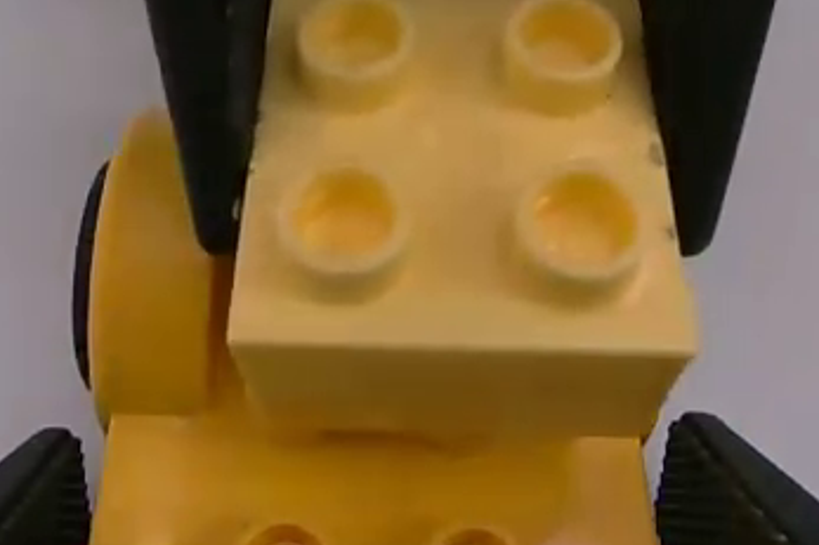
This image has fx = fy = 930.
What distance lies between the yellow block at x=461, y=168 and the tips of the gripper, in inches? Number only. 1.5
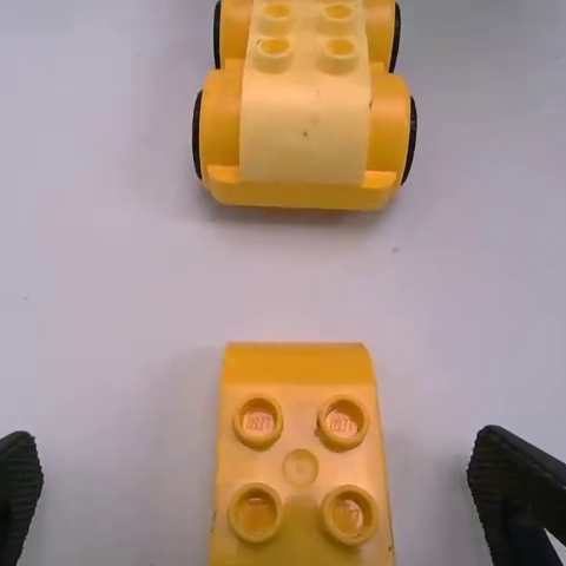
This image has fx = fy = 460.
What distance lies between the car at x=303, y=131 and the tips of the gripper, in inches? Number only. 3.0
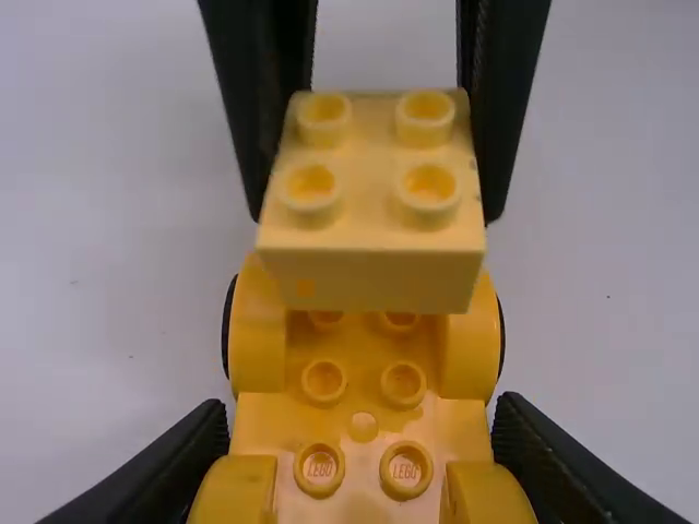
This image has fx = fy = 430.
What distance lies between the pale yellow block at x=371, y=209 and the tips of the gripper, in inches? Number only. 2.1
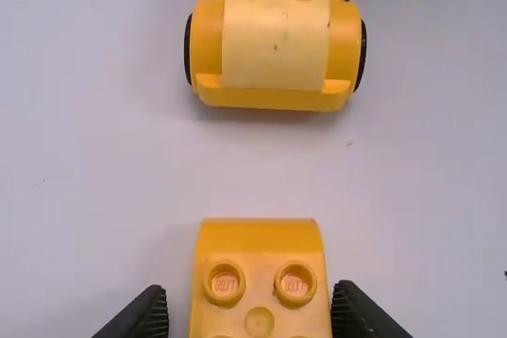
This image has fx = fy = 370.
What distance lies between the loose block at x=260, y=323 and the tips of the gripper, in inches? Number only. 0.6
